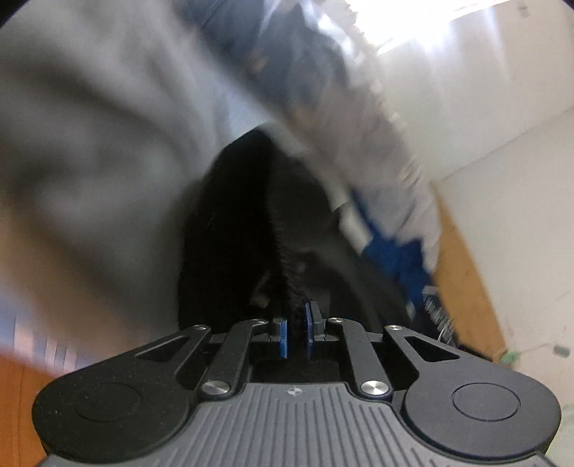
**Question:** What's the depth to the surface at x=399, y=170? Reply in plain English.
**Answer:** Along the camera's viewing axis, the surface at x=399, y=170 is 1.081 metres out.

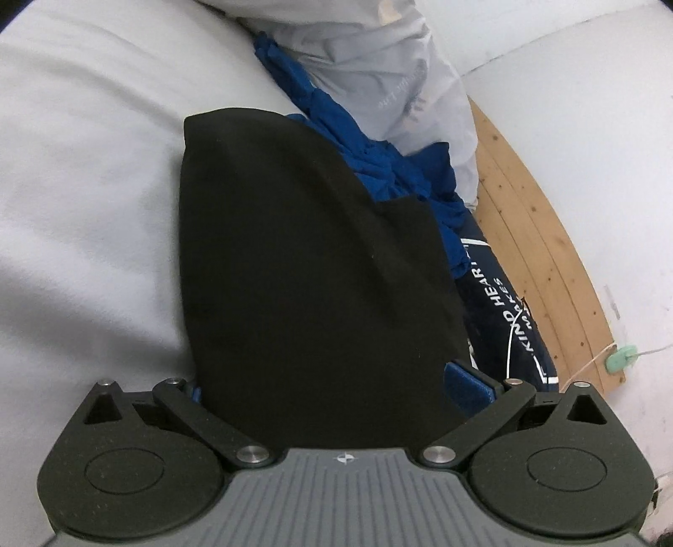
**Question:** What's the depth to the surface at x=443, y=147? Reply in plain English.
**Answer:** Along the camera's viewing axis, the surface at x=443, y=147 is 0.725 metres out.

